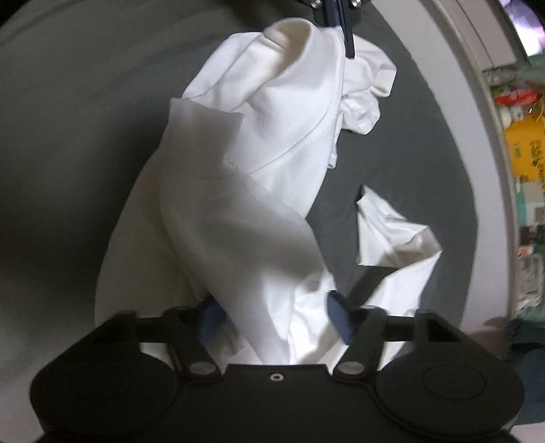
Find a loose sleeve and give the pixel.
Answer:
(391, 234)

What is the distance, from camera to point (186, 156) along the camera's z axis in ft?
0.39

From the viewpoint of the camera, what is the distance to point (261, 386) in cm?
5.1

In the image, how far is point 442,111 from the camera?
490 millimetres

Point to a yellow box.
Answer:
(525, 146)

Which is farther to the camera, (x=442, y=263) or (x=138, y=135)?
(x=442, y=263)

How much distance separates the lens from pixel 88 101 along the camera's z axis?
121 millimetres

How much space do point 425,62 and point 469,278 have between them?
0.58 m

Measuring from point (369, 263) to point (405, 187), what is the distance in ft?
0.48

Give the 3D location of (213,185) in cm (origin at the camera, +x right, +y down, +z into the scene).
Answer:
(-3.0, -2.4, 11.6)

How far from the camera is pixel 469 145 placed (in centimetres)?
50.3

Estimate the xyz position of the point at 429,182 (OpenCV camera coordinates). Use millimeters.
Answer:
(274, -98, 390)

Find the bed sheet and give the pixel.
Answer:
(68, 136)

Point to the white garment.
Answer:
[255, 170]

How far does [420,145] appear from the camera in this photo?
38.7 centimetres

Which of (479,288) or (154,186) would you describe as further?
(479,288)

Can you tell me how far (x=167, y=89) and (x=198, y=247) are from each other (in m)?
0.13

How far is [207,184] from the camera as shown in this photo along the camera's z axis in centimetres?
11.6

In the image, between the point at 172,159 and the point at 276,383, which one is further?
the point at 172,159

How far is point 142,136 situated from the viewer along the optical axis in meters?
0.15

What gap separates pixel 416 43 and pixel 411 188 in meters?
0.39
